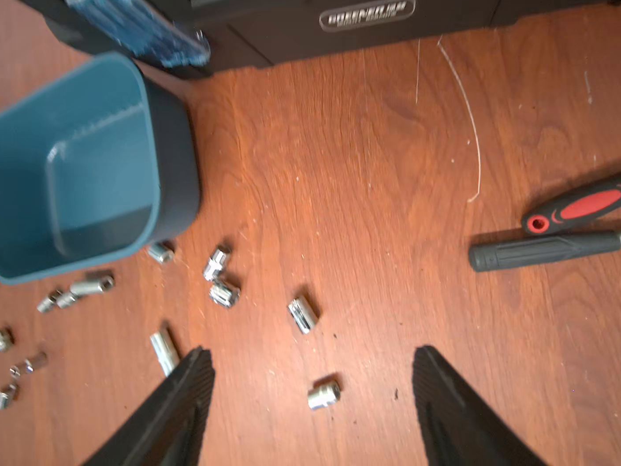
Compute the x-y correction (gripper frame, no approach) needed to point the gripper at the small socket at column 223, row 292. left by 8.5 cm, then down by 9.8 cm
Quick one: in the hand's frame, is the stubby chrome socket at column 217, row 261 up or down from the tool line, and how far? down by 7.7 cm
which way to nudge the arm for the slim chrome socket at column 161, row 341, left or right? left
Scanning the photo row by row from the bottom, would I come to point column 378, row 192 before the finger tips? no
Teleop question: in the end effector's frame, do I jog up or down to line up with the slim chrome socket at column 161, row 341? down
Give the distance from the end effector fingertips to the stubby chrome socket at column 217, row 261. 19.3 cm
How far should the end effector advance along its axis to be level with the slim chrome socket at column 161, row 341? 13.7 cm
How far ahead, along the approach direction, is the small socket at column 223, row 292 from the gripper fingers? 13.7 cm
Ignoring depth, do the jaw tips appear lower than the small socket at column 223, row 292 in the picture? yes
